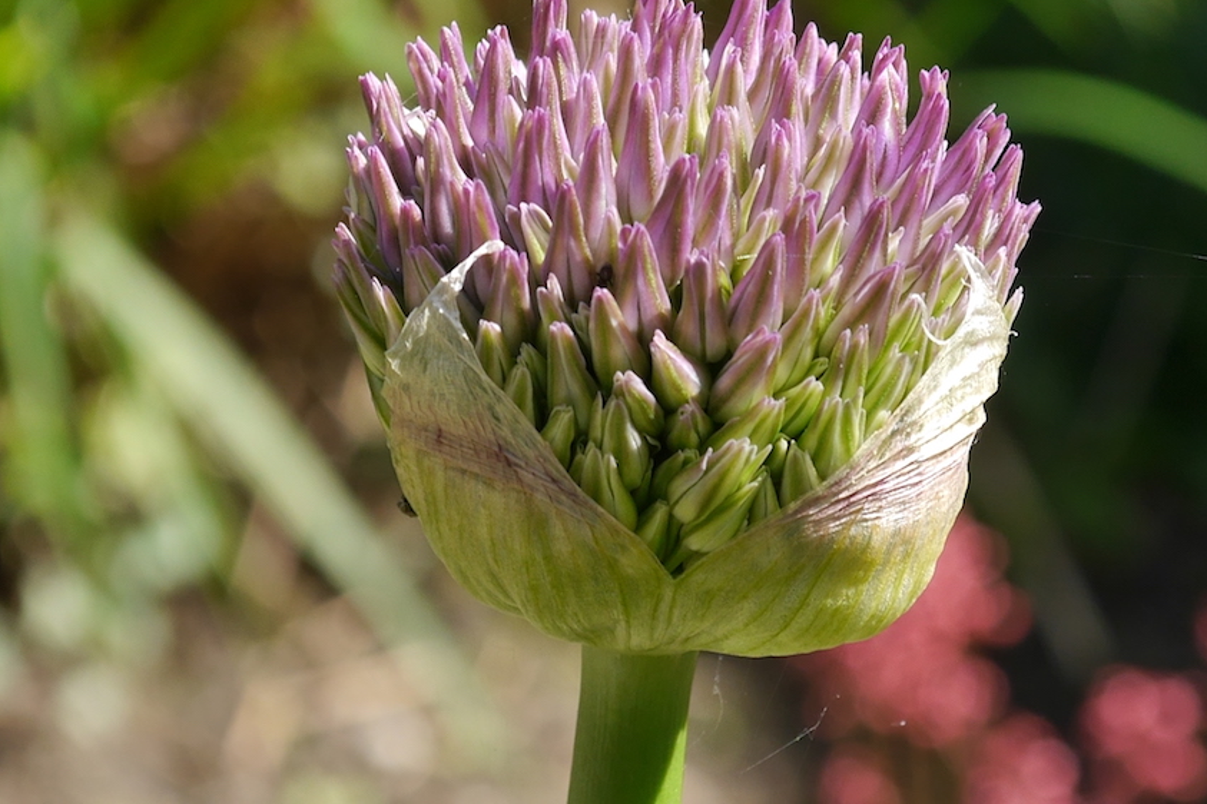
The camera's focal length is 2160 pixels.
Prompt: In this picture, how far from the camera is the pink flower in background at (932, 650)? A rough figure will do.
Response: about 275 mm

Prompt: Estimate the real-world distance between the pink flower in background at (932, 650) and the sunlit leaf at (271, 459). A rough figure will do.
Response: about 87 mm

